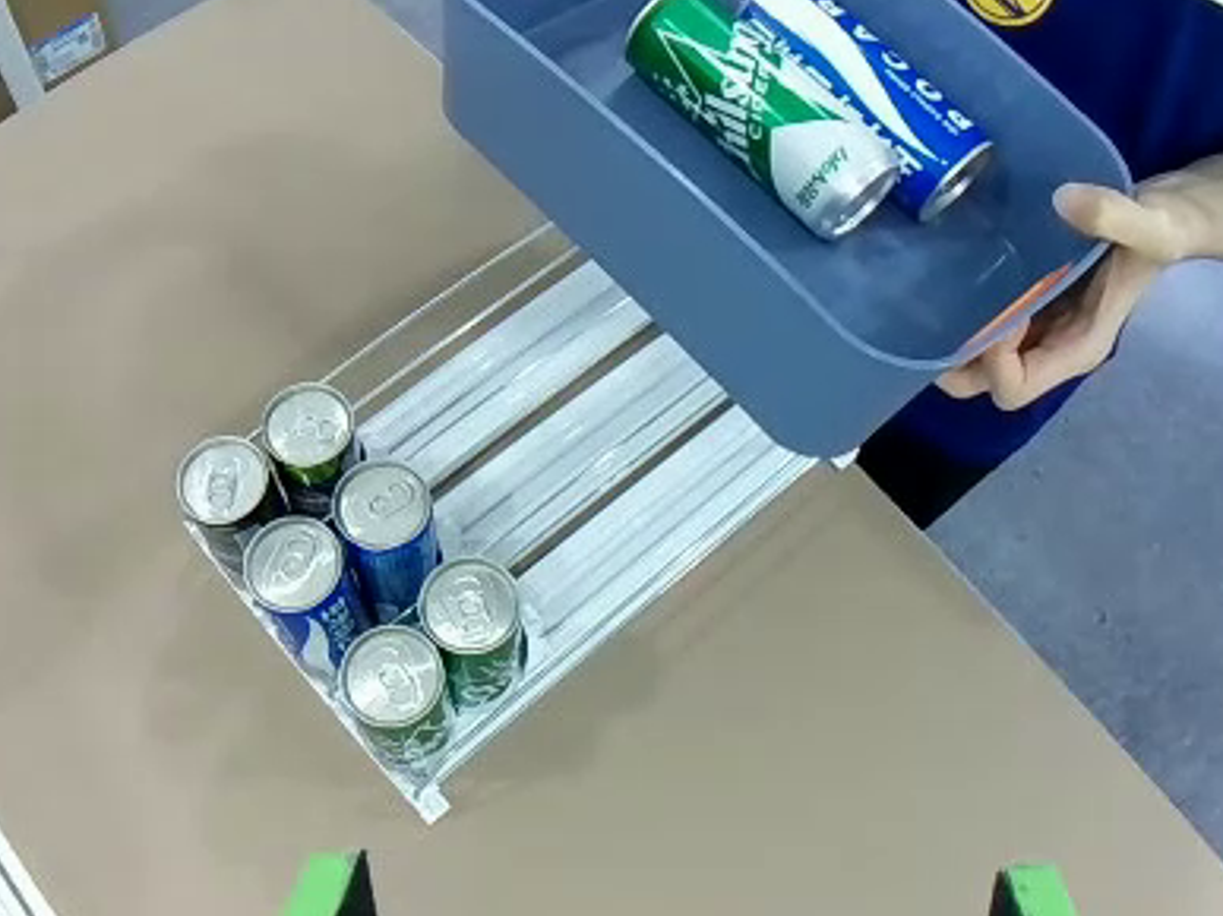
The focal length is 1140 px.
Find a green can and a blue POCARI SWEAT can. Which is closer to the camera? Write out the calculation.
Green can: pixel (750, 99), depth ~ 47.2 cm
Blue POCARI SWEAT can: pixel (295, 573), depth ~ 55.4 cm
Comparison: 47.2 < 55.4
Answer: green can
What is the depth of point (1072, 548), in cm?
181.2
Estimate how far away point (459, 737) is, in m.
0.666
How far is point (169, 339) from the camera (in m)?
0.746
